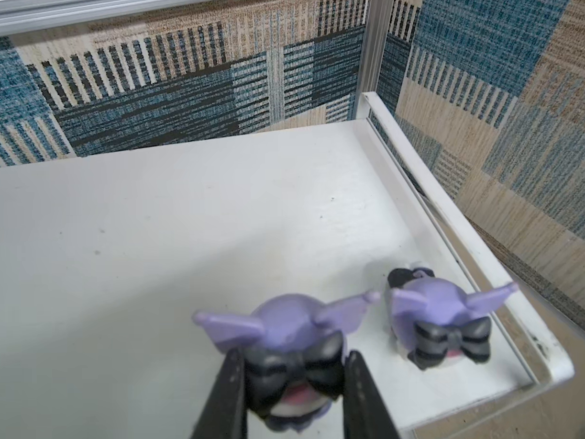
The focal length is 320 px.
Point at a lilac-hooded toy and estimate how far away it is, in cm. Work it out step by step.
Pixel: (440, 318)
Edges: (439, 365), (452, 282)
Apparent span = √((452 - 439)² + (365 - 282)²) = 84 px
Actual span ≈ 3.1 cm
Distance from the camera = focal length · actual span / apparent span = 320 · 3.1 / 84 = 11.8 cm
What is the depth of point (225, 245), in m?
0.19
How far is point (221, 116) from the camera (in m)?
0.57
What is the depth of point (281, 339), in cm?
9.4
